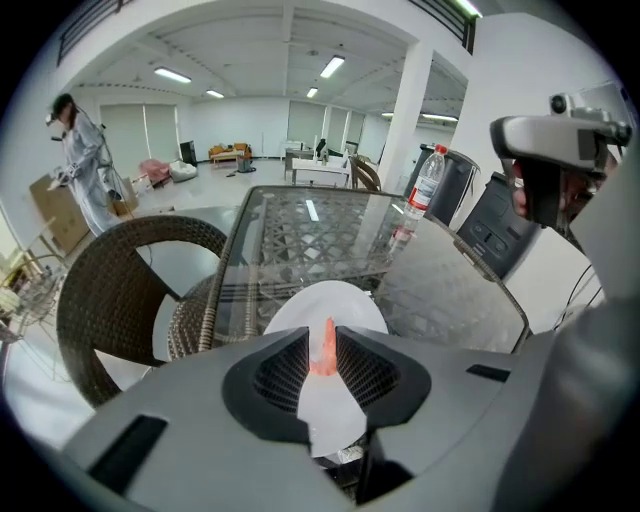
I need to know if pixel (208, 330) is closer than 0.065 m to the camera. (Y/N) N
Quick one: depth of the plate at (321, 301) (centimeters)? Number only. 16.4
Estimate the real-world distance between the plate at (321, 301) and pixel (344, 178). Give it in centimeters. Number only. 188.6
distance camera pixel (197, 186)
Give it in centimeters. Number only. 273.1
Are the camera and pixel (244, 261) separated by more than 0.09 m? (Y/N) Y
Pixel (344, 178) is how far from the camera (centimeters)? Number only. 173.8
